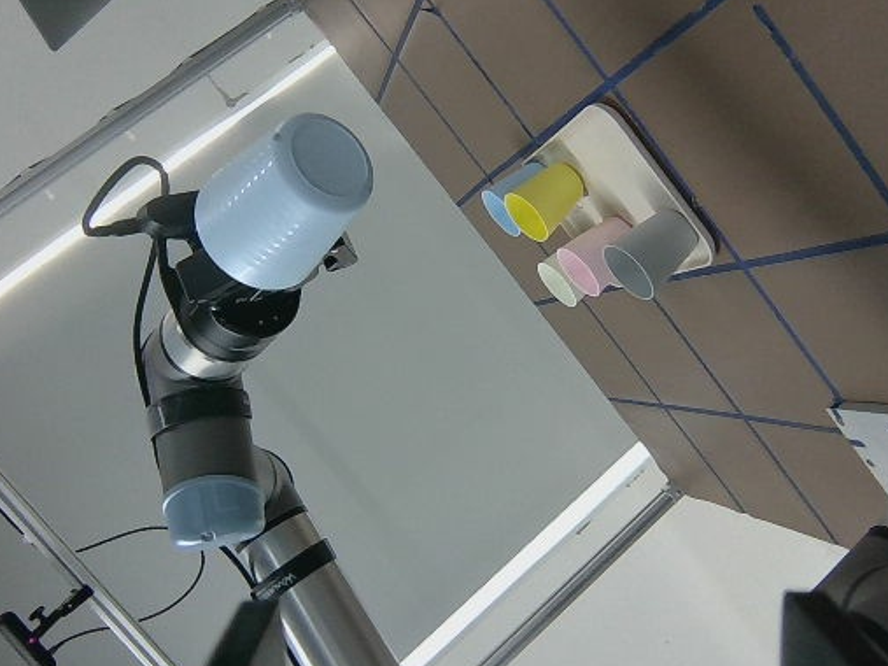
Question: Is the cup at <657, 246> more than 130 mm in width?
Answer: No

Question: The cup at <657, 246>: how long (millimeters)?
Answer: It's about 105 mm long.

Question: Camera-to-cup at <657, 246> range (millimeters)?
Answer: Close to 876 mm.

